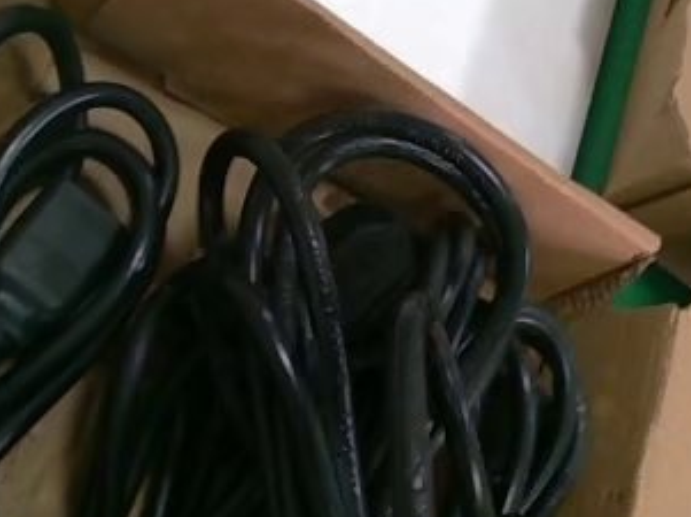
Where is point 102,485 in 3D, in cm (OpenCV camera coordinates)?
(-5.9, 5.5, 21.9)

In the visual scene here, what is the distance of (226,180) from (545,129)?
0.495 ft

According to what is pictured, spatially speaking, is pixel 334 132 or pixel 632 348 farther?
pixel 632 348

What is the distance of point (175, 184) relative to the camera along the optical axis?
0.238 meters

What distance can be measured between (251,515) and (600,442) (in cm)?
11.3

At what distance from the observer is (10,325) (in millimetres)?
205

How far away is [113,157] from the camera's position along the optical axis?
0.225 m

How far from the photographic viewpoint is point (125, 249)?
0.727ft

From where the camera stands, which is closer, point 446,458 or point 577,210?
point 446,458

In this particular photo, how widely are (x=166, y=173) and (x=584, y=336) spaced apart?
0.465ft

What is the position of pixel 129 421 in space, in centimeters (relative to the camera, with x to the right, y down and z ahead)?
(-5.3, 4.0, 22.0)

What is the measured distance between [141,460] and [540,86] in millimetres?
207

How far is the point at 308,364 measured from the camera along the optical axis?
0.627 feet

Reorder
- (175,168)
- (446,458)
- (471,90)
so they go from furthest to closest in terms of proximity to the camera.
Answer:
(471,90) → (175,168) → (446,458)

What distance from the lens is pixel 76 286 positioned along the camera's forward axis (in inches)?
8.47

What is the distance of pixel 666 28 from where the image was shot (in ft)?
1.072

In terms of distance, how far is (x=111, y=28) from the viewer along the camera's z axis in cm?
23.7

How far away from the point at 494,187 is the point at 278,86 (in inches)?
2.55

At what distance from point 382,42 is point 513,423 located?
0.142m

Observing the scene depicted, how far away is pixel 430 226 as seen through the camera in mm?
258

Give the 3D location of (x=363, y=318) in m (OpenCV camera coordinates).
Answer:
(0.004, 0.015, 0.228)

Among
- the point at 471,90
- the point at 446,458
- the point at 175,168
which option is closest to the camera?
the point at 446,458
